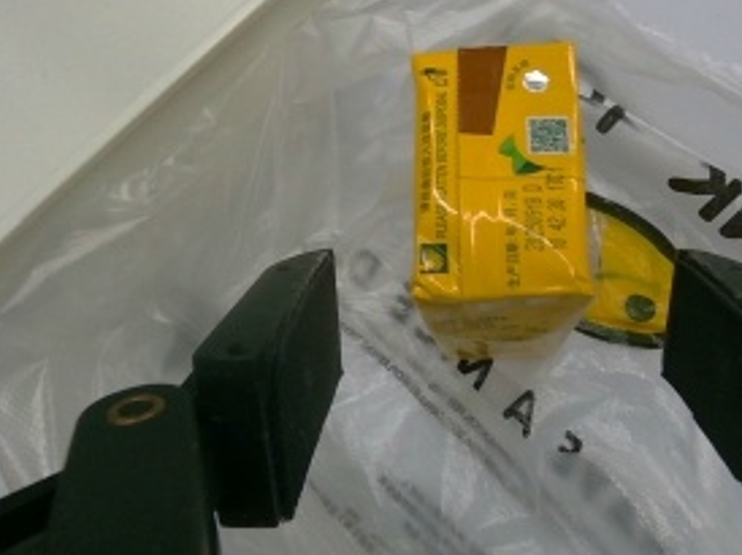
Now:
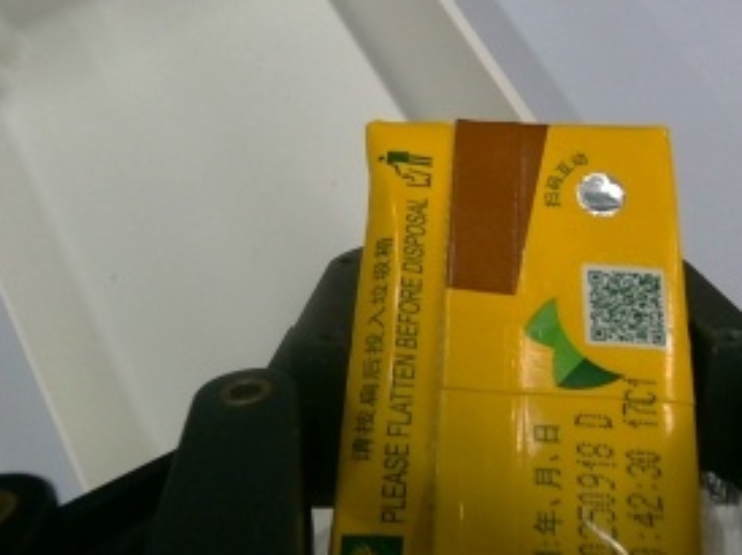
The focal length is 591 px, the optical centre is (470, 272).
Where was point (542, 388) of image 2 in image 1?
moved
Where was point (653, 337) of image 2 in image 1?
moved
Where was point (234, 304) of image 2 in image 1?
[36, 122]
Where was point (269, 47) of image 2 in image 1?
out of view
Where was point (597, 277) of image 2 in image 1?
moved
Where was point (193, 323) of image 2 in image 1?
[0, 151]
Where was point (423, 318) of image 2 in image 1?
moved
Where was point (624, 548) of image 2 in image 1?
moved
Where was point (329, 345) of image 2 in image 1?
on the gripper
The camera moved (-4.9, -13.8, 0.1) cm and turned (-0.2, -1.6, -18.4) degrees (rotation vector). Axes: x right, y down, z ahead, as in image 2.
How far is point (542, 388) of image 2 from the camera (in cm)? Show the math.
In image 1: it moved, so can't triangulate
Estimated depth ≈ 7.4 cm
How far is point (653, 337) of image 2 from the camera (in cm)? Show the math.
In image 1: it moved, so can't triangulate
Estimated depth ≈ 7.7 cm
